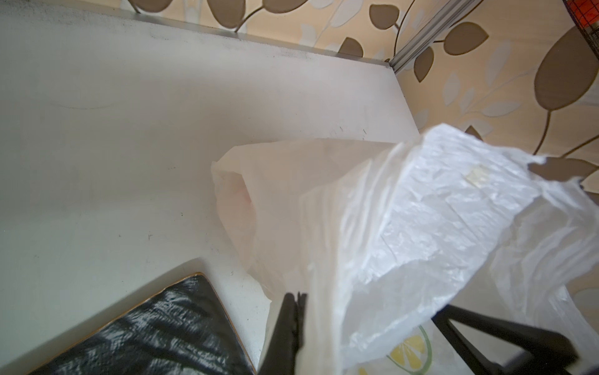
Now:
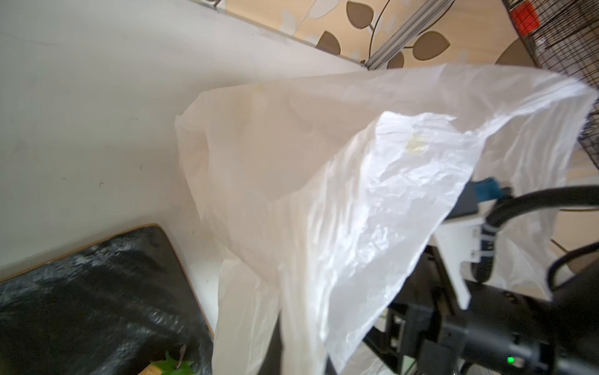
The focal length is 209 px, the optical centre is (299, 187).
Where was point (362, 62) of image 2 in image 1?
[386, 61]
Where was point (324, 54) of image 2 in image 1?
[346, 62]
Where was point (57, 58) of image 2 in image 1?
[104, 121]
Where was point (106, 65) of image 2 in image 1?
[145, 118]
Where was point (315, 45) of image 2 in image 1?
[336, 52]
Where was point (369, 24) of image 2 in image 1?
[394, 24]
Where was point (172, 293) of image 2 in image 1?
[218, 336]
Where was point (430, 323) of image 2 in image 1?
moved
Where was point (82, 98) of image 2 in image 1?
[128, 155]
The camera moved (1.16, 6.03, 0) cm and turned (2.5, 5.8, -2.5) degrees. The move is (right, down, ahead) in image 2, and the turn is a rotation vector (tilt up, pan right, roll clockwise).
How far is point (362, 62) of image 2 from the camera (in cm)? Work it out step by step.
Match in image 1: (386, 61)
Lens distortion: small, but non-square pixels can throw off triangulation
Depth by eye: about 70.1 cm
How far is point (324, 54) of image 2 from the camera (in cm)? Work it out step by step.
Match in image 1: (346, 62)
Lens distortion: small, but non-square pixels can throw off triangulation
Depth by eye: about 56.8 cm
